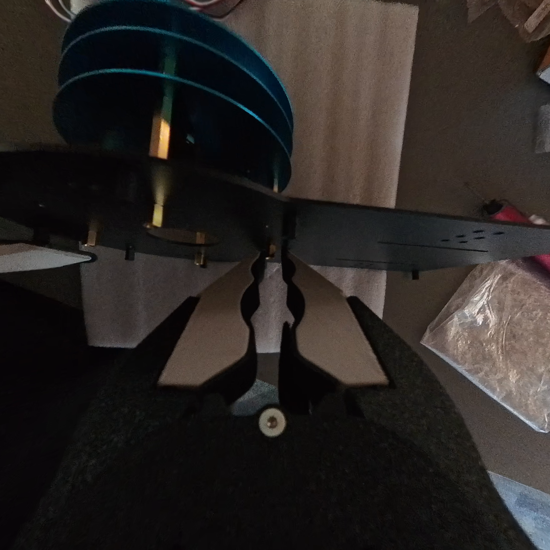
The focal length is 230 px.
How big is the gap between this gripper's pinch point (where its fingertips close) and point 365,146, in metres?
0.14

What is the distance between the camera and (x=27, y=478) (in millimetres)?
155

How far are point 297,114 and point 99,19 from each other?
0.15m

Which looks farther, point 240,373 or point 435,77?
point 435,77

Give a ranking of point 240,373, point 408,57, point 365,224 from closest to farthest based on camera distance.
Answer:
point 240,373 → point 365,224 → point 408,57

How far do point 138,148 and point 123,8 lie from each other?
0.05 m

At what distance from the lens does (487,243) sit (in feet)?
0.37

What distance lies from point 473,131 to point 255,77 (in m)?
0.23

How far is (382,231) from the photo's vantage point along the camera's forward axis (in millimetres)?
104

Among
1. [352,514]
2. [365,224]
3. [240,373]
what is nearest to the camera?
[352,514]

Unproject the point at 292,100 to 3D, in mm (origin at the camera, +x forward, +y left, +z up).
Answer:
(199, -15, 150)

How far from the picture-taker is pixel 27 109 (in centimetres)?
19.2

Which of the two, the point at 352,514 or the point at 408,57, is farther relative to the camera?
the point at 408,57

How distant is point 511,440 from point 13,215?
1.502 ft

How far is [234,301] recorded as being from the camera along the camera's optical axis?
9.3cm

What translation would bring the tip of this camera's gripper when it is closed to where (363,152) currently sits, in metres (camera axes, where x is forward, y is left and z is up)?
(0.056, -0.080, 0.096)

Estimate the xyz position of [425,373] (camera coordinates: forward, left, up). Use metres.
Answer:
(0.066, -0.043, -0.028)

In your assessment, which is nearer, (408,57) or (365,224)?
(365,224)

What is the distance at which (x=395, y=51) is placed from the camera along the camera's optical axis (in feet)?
0.66

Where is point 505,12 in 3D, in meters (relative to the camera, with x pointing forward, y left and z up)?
(0.202, -0.202, 0.230)

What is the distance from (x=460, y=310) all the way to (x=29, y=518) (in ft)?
1.21

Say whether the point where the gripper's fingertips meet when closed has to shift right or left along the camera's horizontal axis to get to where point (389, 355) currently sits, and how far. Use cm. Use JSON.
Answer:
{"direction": "right", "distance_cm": 3.6}

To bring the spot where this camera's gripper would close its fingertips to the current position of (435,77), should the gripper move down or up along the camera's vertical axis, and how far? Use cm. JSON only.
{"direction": "up", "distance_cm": 16.1}

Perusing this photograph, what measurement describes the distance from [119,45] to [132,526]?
140 mm

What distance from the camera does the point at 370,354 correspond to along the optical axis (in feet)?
0.23

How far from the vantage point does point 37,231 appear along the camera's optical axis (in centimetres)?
12.1

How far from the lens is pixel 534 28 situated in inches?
8.04
